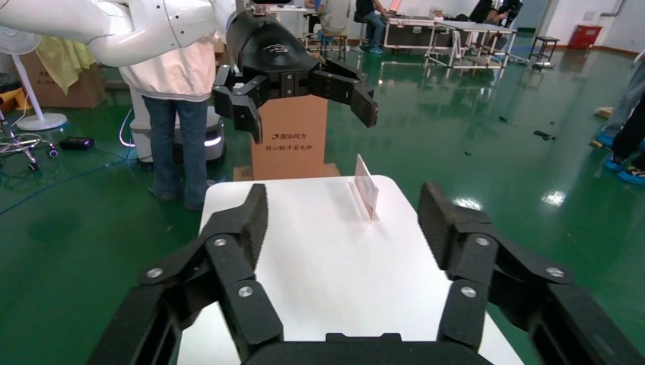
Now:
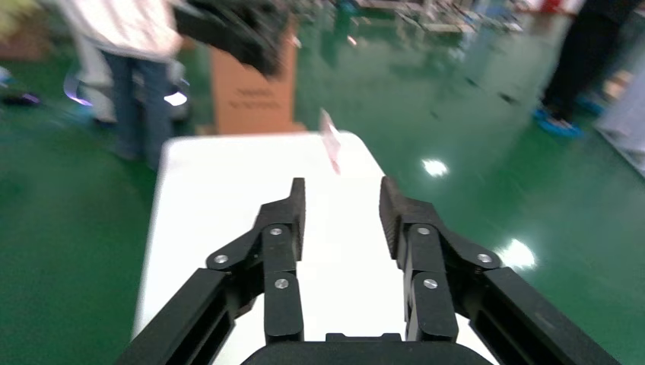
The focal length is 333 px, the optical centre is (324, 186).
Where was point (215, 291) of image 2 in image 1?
on the gripper
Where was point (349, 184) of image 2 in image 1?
[385, 228]
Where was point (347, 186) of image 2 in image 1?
[383, 230]
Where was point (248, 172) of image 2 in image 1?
[284, 215]
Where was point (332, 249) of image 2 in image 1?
[370, 296]
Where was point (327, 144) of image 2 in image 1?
[361, 187]
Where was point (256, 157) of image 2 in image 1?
[292, 200]
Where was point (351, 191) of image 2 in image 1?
[387, 235]
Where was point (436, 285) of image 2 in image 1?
on the gripper
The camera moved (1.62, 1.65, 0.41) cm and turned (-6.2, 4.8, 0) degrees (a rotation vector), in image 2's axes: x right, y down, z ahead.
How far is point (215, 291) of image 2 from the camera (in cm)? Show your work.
Same point in image 1: it moves with the camera, so can't triangulate
Depth: about 9.1 cm
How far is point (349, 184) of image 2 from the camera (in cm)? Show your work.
Same point in image 1: (385, 228)
Lens distortion: small
Corrected for the turn = (385, 228) rotated by (6.2, -4.8, 0) degrees = (356, 191)
Shift in x = 356 - 349 = 7 px, too small to triangulate
Depth: about 72.0 cm
